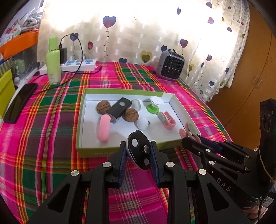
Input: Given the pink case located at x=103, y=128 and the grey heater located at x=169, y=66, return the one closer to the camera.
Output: pink case
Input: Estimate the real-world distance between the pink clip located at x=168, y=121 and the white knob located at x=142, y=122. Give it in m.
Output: 0.064
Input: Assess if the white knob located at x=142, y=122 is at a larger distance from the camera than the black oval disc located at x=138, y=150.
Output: yes
